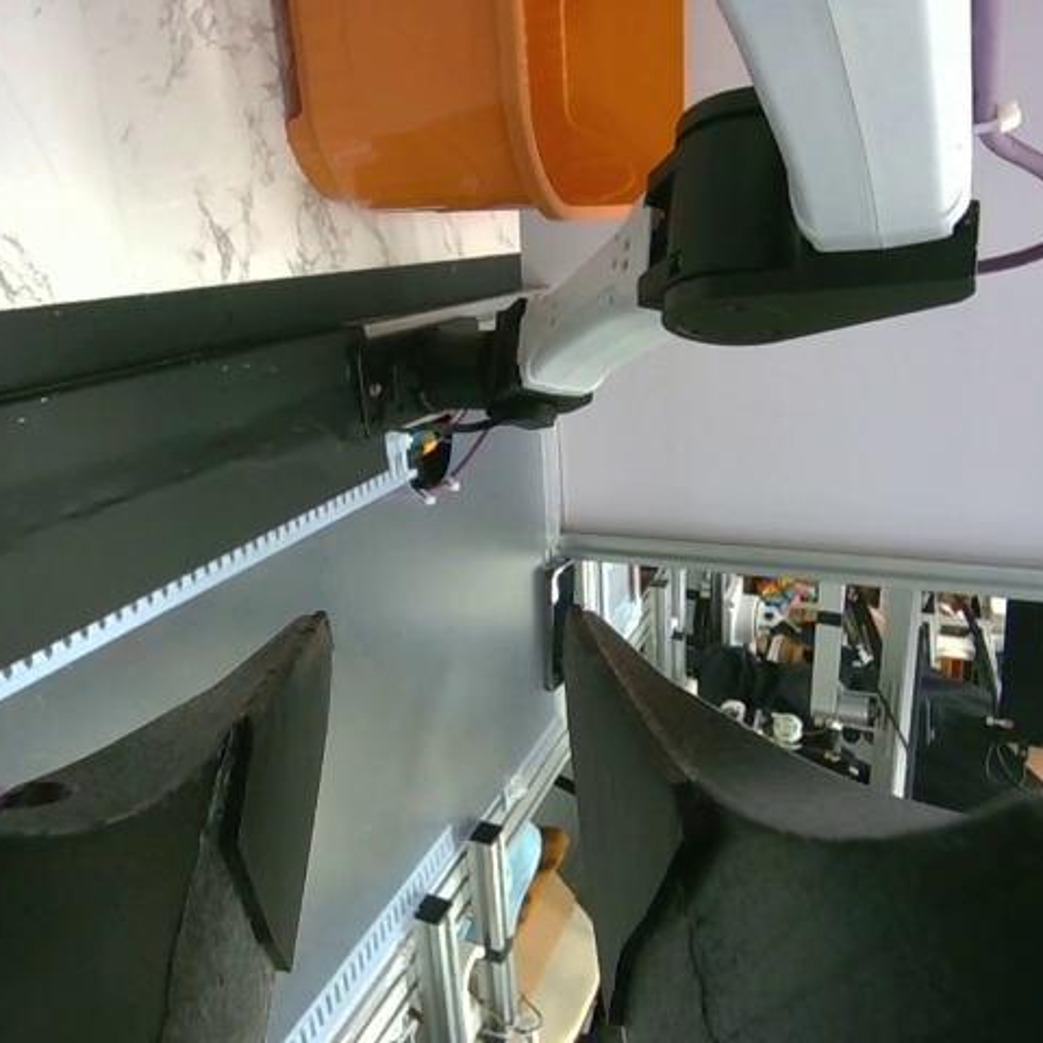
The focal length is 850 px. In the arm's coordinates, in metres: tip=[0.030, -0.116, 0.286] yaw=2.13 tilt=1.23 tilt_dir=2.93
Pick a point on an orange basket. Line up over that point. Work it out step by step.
Orange basket: at (429, 103)
Going straight down, the gripper lands: left of the image
Offset right in the image ≈ 0.306 m
Offset up in the image ≈ 0.206 m
Image right, in the arm's axes = (cos(yaw), sin(yaw)) = (cos(2.13), sin(2.13)) = (-0.531, 0.848)
Image up, in the arm's axes = (-sin(yaw), cos(yaw)) = (-0.848, -0.531)
Move = offset right × image right + offset up × image up = 0.306 × (-0.531, 0.848) + 0.206 × (-0.848, -0.531) = (-0.337, 0.150) m
Goal = tip + move = (0.030, -0.116) + (-0.337, 0.150) = (-0.307, 0.034) m
Length of the move = √((-0.337)² + 0.150²) = 0.369 m
Lined up already (within 0.02 m)? 0.369 ≥ 0.02, so no
